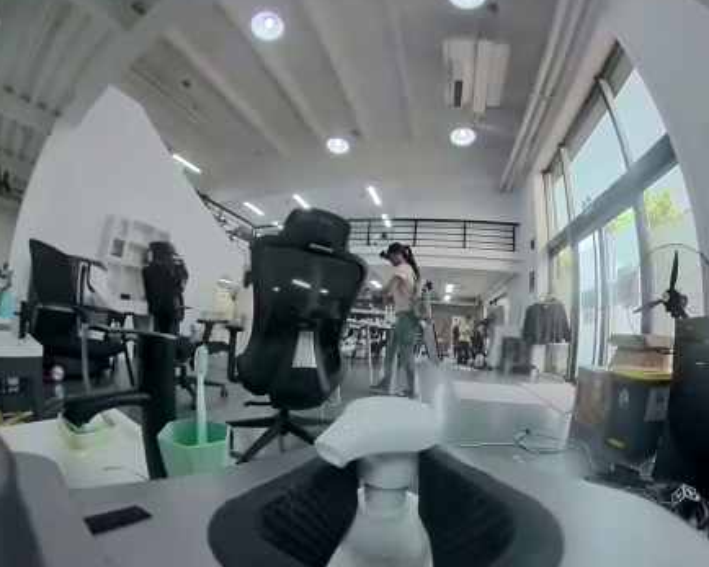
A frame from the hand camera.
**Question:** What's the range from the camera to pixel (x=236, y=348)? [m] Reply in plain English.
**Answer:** Seen from the camera, pixel (x=236, y=348) lies at a depth of 1.19 m.

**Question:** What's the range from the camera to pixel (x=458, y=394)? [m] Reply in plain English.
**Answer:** Seen from the camera, pixel (x=458, y=394) lies at a depth of 2.56 m.

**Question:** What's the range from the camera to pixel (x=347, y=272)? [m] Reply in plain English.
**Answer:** Seen from the camera, pixel (x=347, y=272) lies at a depth of 1.18 m.

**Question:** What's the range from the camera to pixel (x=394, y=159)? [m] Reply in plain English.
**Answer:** Seen from the camera, pixel (x=394, y=159) lies at a depth of 6.67 m.

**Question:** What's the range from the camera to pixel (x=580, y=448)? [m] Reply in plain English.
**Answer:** Seen from the camera, pixel (x=580, y=448) lies at a depth of 1.03 m.

